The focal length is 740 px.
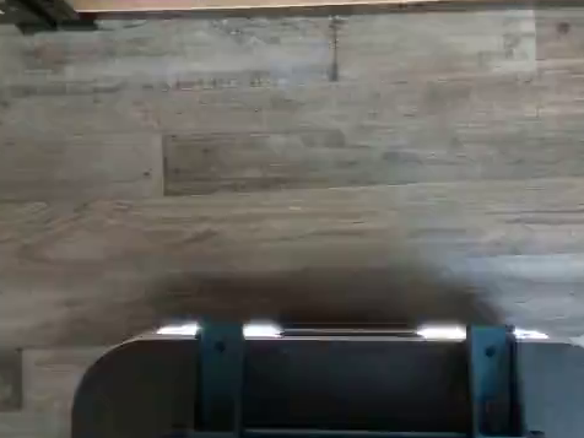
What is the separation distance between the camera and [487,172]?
0.984 meters

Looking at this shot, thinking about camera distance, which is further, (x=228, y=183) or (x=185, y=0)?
(x=228, y=183)

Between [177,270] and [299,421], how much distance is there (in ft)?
1.279

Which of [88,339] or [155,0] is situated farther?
[88,339]

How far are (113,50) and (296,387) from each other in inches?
22.34

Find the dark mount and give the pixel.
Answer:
[350, 423]

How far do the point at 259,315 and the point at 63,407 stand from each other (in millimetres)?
289

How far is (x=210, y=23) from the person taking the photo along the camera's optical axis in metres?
1.002

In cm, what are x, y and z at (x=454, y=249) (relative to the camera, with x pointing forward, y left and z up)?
(98.2, -21.7, -4.1)

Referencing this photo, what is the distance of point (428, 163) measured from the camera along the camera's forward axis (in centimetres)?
98.6

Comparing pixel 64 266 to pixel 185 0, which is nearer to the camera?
pixel 185 0

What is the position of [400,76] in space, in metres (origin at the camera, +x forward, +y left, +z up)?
(0.991, -0.145, 0.190)

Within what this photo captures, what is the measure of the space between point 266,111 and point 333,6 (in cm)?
16.4

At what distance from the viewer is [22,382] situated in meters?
0.998

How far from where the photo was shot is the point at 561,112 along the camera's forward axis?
985 millimetres

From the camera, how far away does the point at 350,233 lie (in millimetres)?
986

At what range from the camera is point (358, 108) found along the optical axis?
99.1cm

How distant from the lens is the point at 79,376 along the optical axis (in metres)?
0.995
